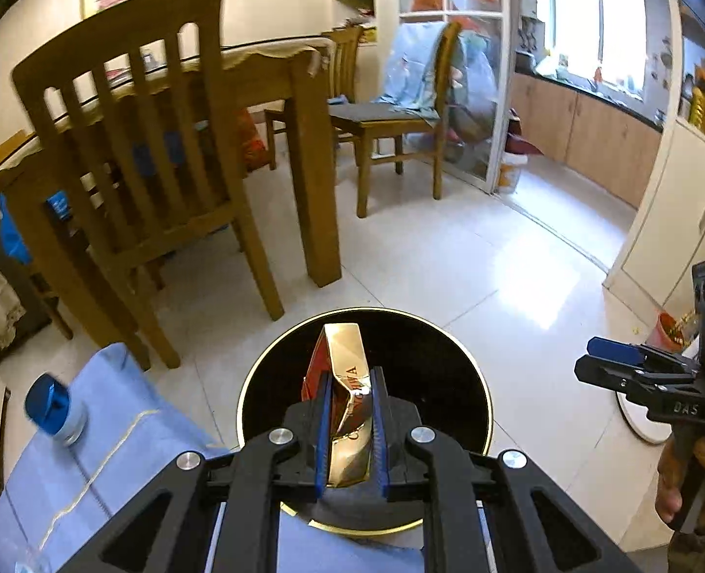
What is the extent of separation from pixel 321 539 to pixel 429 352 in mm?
233

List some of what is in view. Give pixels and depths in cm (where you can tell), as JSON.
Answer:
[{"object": "blue-lidded jar", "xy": [55, 410]}, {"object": "wooden chair", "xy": [151, 173], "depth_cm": 49.9}, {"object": "blue cloth", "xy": [102, 456]}]

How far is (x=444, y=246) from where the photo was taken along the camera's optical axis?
1.160 m

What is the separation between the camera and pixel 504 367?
0.759 metres

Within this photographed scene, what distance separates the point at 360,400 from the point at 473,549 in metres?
0.070

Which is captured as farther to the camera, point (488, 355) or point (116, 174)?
point (488, 355)

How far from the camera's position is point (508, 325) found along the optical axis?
2.849 feet

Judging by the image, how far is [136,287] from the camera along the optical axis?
62.3 cm

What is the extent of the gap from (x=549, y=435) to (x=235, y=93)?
1.113 m

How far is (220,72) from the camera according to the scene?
434mm

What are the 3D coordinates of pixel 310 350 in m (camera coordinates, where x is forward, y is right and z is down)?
(0.343, -0.049, 0.074)

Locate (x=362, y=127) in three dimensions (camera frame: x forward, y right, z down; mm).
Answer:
(1039, 41, -609)

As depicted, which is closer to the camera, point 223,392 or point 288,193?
point 223,392

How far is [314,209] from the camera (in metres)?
0.808

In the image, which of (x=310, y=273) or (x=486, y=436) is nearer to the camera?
(x=486, y=436)

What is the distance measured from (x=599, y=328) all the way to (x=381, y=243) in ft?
3.061

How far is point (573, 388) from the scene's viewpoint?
2.237 feet

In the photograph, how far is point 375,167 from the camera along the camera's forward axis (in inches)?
69.07
